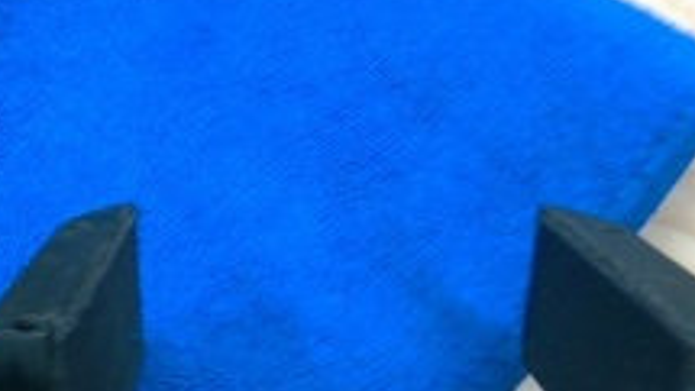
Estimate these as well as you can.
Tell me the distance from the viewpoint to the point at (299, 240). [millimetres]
roughly 130 mm

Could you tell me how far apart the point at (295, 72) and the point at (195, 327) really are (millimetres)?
roughly 60 mm

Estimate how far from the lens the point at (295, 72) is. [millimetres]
roughly 149 mm

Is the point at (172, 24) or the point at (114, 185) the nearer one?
the point at (114, 185)

